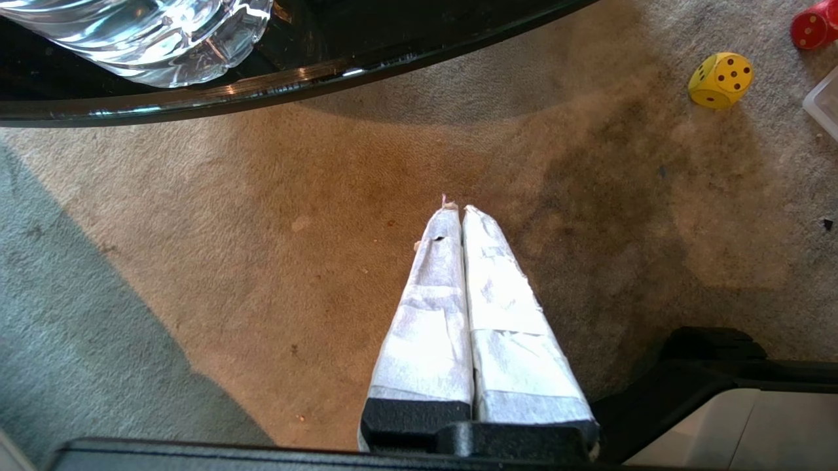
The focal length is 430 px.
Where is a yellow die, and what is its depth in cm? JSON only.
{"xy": [723, 77], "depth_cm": 52.8}
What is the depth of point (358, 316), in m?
0.596
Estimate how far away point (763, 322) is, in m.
0.586
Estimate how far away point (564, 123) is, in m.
0.586
